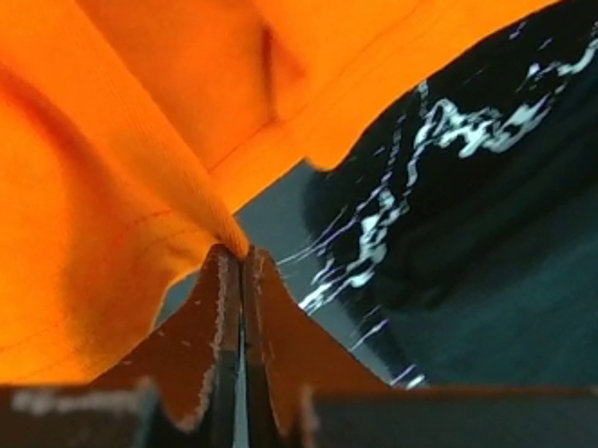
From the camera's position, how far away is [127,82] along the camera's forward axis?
125 mm

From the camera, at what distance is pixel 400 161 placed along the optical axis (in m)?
0.222

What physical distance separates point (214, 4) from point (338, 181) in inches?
3.08

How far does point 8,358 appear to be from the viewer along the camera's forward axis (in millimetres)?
144

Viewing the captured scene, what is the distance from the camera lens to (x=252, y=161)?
179 millimetres

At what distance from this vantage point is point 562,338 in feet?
0.787

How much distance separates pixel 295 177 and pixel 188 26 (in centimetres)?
6.4

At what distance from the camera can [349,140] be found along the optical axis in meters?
0.182

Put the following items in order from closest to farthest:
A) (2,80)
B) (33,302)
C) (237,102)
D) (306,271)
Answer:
1. (2,80)
2. (33,302)
3. (237,102)
4. (306,271)

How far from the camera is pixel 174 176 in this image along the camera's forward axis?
135 mm

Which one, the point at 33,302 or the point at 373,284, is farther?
the point at 373,284

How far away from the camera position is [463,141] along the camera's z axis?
23.7 centimetres

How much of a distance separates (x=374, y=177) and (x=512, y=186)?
0.047 m

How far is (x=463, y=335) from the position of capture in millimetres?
228

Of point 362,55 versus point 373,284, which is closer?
point 362,55

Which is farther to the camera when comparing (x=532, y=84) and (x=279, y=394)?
(x=532, y=84)

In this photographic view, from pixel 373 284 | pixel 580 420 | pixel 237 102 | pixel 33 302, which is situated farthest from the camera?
pixel 373 284

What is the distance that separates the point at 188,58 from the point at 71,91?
33 millimetres

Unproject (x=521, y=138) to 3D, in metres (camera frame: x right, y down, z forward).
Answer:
(0.079, -0.031, 0.257)

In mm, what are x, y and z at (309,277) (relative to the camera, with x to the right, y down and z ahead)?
(3, 17, 230)

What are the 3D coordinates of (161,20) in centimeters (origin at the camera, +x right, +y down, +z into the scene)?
(-2.8, -4.1, 14.0)

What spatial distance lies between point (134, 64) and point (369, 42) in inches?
2.36

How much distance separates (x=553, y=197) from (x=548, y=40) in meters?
0.052
